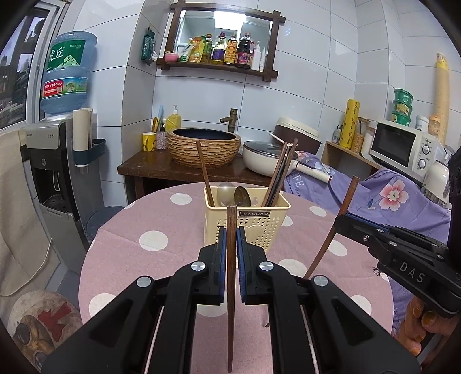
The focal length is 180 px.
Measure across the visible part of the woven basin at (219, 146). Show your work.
True size ≈ 33.8 cm
Edge pixels: (167, 146), (238, 150)
Size in the image = √((238 - 167)² + (150 - 146)²) = 71 px
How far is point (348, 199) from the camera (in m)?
0.14
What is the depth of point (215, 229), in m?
0.28
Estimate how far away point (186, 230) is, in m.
0.42
